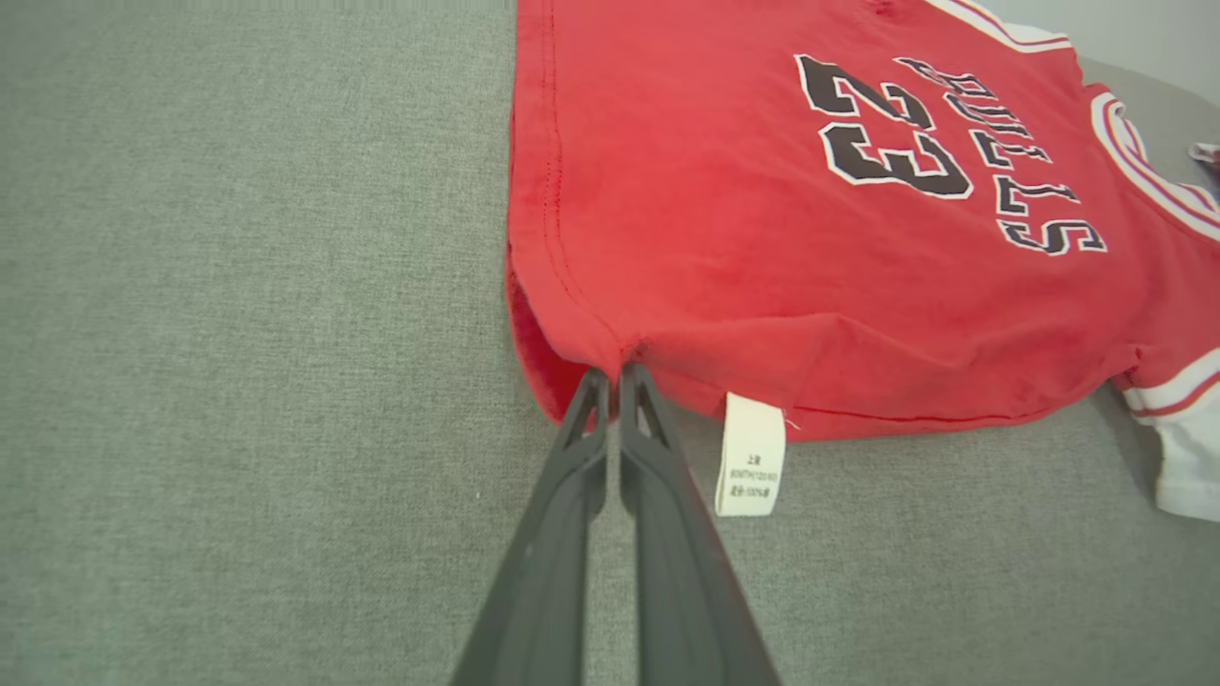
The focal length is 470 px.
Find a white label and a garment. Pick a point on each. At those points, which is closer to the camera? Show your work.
White label: pixel (751, 453), depth ≈ 12.6 cm
Garment: pixel (849, 220), depth ≈ 19.6 cm
Depths: 12.6 < 19.6
Closer: white label
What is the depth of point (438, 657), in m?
0.130
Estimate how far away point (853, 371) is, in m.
0.156
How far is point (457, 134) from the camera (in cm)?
18.7
